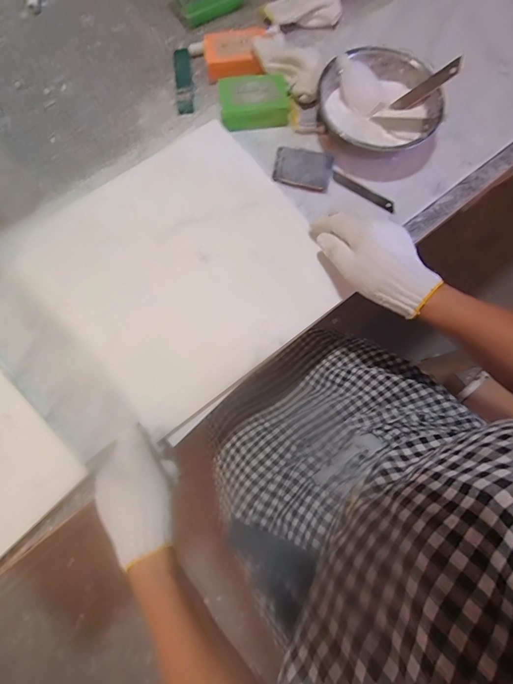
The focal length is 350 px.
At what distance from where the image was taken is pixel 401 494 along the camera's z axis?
21.3cm

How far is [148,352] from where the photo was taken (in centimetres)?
40.4

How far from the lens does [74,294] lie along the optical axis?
16.23 inches

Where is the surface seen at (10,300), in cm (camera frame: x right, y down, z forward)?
(-29.5, -4.9, 42.5)

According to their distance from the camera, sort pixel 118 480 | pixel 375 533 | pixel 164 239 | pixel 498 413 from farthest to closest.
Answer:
1. pixel 498 413
2. pixel 164 239
3. pixel 118 480
4. pixel 375 533

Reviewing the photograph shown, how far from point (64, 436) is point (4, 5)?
680 mm

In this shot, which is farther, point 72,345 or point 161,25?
point 161,25

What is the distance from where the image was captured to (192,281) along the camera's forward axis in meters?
0.427

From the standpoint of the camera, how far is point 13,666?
980mm

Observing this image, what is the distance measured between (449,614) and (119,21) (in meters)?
0.792

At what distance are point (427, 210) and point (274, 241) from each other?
0.726 ft

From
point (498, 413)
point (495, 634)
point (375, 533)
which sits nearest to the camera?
point (495, 634)

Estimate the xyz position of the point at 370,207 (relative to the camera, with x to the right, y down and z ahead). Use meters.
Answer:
(0.154, -0.182, 0.480)

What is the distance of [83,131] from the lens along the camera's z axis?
19.90 inches

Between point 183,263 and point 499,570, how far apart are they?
15.42 inches

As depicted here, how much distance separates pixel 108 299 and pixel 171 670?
0.352 metres

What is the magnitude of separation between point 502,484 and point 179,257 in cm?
38.0

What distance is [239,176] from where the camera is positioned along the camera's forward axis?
460 millimetres

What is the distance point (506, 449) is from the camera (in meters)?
0.200

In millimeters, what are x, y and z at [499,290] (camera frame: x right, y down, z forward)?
(995, -210, 1450)

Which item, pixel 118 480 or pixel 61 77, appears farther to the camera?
pixel 61 77

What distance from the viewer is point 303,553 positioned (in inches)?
13.27

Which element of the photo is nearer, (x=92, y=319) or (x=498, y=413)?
(x=92, y=319)
